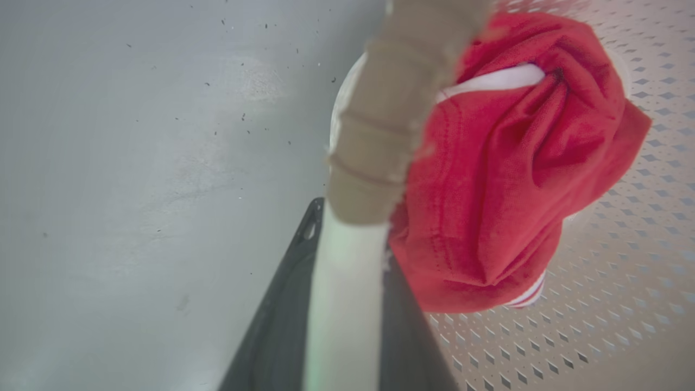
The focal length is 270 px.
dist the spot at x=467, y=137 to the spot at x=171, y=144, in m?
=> 0.192 m
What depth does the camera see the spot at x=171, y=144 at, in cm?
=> 18.8 cm
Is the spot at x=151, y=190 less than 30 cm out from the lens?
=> Yes
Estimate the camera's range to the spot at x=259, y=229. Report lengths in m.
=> 0.215 m
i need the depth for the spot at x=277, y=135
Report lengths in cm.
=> 19.1 cm
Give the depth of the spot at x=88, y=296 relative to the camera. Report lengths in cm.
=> 22.3 cm
